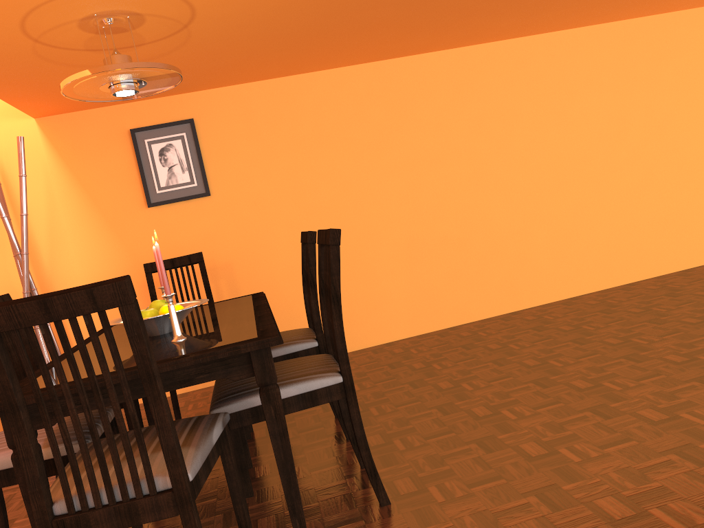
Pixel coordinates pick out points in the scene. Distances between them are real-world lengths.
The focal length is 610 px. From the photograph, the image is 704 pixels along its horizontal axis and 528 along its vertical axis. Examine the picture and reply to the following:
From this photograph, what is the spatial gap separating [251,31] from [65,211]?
5.17 ft

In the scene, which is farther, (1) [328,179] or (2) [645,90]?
(2) [645,90]

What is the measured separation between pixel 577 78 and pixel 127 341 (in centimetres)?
331

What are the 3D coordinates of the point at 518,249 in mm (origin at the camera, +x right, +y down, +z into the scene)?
(1074, -96, 3945)

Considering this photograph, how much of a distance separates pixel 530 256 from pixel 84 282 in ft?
8.97

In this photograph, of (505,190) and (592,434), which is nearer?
(592,434)

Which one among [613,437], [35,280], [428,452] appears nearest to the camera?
[613,437]

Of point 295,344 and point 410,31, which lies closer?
point 295,344

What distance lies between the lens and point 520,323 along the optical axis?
11.8ft

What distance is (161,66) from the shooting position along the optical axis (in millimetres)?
2154

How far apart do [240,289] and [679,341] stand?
2.32m

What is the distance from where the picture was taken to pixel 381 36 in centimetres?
321

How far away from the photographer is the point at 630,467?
1657mm

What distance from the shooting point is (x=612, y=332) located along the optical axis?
118 inches

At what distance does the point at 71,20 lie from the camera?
2199 millimetres

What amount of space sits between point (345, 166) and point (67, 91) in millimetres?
1817

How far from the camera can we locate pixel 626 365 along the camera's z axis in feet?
8.14

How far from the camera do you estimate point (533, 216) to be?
3954mm

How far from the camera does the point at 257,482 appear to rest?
208cm

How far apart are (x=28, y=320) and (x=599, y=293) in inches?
143

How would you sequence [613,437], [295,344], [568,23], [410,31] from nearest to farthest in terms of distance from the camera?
[613,437], [295,344], [410,31], [568,23]

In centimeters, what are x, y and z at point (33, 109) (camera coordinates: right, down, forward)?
(-169, -82, 323)

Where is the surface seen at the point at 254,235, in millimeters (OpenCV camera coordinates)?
(-586, -171, 3646)
